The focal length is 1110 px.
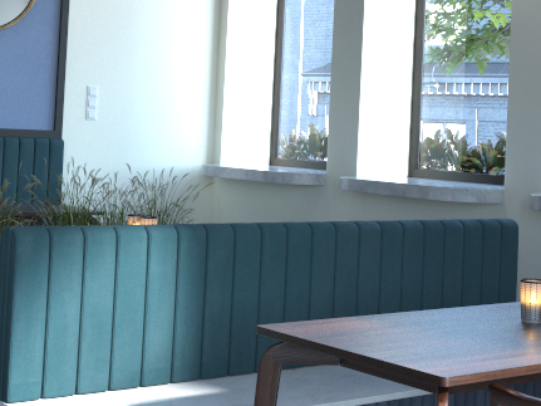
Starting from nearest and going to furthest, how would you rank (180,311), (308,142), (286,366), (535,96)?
1. (180,311)
2. (286,366)
3. (535,96)
4. (308,142)

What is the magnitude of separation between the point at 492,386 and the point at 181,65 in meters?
6.26

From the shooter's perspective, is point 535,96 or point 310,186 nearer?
point 535,96

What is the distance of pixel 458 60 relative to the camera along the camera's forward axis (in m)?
7.31

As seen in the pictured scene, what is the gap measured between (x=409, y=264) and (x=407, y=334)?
4.30 ft

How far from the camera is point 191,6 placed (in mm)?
8541

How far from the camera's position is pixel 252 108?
348 inches

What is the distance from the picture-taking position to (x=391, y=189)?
21.9 ft

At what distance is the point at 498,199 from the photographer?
6346 mm

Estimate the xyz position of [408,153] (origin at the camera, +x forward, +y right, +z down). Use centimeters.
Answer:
(767, 96, -34)

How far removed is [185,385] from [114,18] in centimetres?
500

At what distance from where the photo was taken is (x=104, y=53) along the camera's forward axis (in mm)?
8136

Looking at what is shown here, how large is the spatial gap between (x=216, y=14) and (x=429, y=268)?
190 inches

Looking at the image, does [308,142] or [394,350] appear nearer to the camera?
[394,350]

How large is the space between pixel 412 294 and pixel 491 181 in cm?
300

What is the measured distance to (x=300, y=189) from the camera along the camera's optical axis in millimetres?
7879

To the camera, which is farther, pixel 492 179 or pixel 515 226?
pixel 492 179

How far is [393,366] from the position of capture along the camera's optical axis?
2.56 meters

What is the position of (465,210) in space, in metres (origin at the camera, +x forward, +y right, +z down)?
(6.61, 1.16, 0.05)

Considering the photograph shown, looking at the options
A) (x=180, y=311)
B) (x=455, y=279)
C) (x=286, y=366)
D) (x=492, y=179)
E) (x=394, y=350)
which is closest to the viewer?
(x=394, y=350)

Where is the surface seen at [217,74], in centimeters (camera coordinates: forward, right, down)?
(872, -41, -101)

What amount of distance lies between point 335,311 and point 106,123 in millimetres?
4515

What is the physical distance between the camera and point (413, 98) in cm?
764
